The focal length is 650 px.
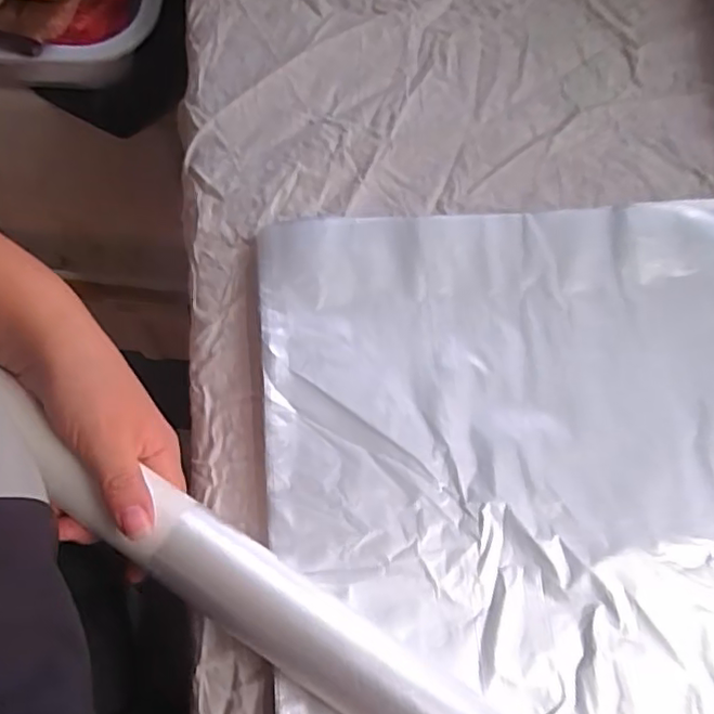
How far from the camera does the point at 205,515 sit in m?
0.302

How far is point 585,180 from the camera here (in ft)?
1.476

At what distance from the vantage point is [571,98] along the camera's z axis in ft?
1.547

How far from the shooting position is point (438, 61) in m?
0.471

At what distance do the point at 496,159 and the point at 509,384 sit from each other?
15.8 centimetres

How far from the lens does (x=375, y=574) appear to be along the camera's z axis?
1.068 ft

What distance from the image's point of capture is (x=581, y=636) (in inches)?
12.92

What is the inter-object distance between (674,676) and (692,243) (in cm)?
24.6

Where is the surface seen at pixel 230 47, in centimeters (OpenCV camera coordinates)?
(-9.3, -22.1, 46.7)

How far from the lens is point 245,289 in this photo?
0.389 meters

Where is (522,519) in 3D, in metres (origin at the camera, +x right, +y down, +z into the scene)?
(0.084, 0.085, 0.347)

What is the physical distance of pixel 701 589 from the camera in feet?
1.121

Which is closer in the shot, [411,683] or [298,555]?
[411,683]

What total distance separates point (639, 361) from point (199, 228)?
27.4 cm

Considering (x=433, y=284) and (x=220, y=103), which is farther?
(x=220, y=103)

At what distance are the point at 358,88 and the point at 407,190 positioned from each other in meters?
0.088

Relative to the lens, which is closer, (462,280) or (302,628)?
(302,628)

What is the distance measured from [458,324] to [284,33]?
255 mm

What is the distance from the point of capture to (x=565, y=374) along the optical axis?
1.268 ft

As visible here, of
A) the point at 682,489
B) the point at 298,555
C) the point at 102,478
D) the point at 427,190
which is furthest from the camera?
the point at 427,190

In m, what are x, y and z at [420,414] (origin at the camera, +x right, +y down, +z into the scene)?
(0.033, 0.032, 0.362)

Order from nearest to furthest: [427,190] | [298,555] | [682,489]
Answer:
[298,555] < [682,489] < [427,190]
